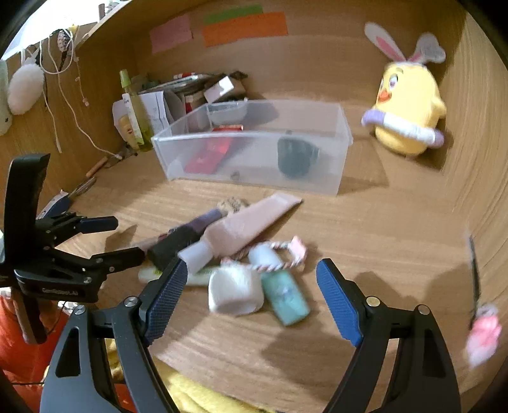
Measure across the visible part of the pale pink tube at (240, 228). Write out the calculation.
Actual size ≈ 3.2 cm
Edge pixels: (232, 214), (249, 242)
Apparent size = √((249 − 232)² + (242 − 214)²) = 33 px
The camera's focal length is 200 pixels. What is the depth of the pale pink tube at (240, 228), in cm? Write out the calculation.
Depth = focal length × actual size ÷ apparent size = 200 × 3.2 ÷ 33 = 19.4 cm
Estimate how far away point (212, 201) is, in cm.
24.2
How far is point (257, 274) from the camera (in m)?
0.138
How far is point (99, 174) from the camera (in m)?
0.386
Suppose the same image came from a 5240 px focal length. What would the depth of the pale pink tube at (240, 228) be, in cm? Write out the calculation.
Depth = focal length × actual size ÷ apparent size = 5240 × 3.2 ÷ 33 = 508.1 cm
